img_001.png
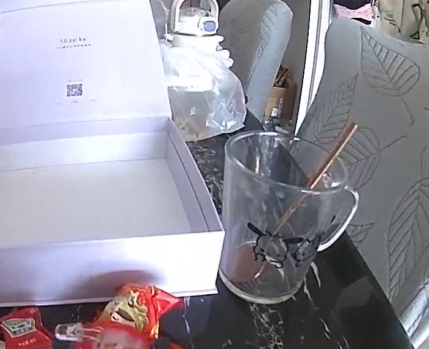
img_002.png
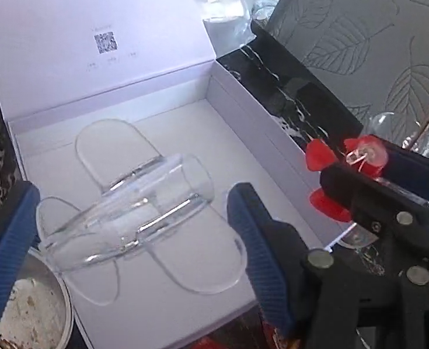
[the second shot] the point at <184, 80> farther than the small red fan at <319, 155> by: 19.8 cm
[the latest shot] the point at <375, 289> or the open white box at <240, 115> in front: the point at <375, 289>
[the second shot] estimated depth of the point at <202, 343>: 26.5 cm
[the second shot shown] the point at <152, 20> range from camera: 33.4 cm
